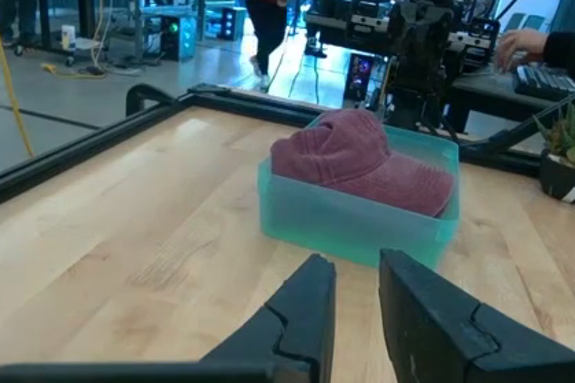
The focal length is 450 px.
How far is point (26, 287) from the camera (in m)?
0.315
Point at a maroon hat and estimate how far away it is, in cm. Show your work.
Location: (338, 157)
Edges: (293, 135), (453, 178)
Size in pixels = √((453 − 293)² + (178 − 135)²) = 166 px
Physical size ≈ 16.5 cm
Distance from the camera = focal length × physical size ÷ size in pixels = 450 × 16.5 ÷ 166 = 44.7 cm
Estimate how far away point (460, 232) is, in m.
0.503
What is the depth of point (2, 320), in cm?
28.5
